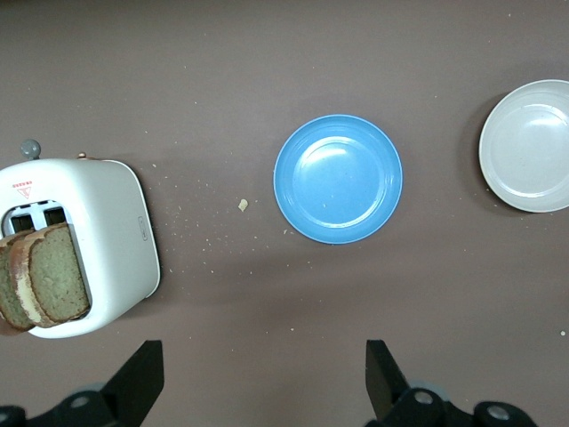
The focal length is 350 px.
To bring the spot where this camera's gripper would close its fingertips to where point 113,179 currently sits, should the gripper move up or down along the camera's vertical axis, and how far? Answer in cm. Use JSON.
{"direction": "up", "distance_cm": 11.5}

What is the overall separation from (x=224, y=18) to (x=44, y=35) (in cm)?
28.7

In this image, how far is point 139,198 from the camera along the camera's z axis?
0.538m

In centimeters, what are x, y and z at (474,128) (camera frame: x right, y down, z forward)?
(29.4, -14.0, 53.9)

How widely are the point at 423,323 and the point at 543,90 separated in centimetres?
40.7

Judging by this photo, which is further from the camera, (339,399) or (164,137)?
(339,399)

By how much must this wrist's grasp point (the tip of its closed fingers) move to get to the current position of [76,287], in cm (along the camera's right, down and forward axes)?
(-24.5, 2.3, 24.8)

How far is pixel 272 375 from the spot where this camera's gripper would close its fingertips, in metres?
0.480

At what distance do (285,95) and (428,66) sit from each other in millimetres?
227

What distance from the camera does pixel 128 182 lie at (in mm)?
518

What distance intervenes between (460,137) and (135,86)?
52.3 cm

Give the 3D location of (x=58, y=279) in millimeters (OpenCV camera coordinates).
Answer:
(-260, 71, 388)

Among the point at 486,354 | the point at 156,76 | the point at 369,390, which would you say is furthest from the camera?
the point at 486,354

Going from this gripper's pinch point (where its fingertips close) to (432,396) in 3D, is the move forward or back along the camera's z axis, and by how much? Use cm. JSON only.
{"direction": "back", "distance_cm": 6.1}

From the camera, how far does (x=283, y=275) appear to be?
22.62 inches

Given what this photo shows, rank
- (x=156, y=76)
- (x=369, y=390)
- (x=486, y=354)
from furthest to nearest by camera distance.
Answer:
1. (x=486, y=354)
2. (x=156, y=76)
3. (x=369, y=390)

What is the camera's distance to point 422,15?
0.523 metres

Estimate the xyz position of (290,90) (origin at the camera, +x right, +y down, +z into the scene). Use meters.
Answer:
(0.005, -0.199, 0.541)

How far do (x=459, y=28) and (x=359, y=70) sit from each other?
6.44 inches

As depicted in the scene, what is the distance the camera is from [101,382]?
0.605 meters

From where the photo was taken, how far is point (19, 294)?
1.136 ft

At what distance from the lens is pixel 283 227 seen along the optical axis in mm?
565

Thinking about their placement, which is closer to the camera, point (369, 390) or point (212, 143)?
point (369, 390)

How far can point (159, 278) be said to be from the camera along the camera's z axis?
1.849 feet

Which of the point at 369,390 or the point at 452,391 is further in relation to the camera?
the point at 452,391

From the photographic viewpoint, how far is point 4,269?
0.368 metres

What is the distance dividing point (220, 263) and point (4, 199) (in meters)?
0.298
